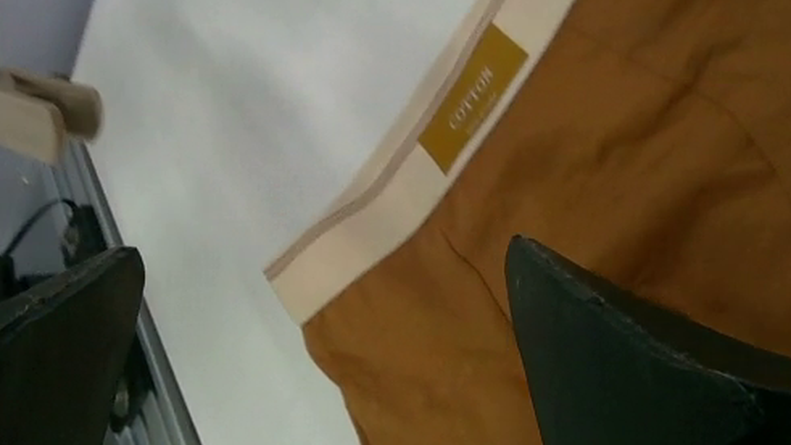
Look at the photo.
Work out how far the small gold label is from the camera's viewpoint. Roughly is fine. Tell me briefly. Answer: Roughly 9 inches from the viewpoint.
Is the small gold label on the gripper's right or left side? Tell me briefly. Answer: That's right.
